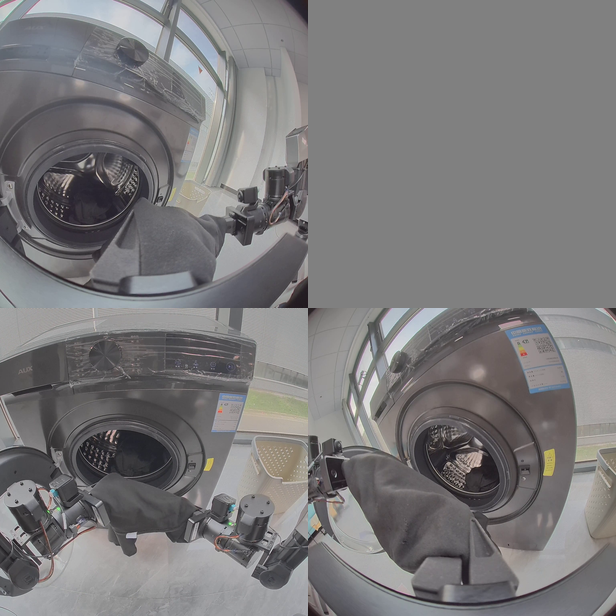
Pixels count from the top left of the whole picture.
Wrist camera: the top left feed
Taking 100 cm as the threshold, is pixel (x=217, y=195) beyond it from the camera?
Yes
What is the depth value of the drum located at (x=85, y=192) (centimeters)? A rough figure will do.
37 cm
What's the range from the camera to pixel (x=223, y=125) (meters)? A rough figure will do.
1.88 m
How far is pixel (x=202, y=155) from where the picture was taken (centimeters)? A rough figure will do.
188 cm
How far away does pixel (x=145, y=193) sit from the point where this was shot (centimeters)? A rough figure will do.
30 cm
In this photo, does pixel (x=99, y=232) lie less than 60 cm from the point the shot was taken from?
Yes
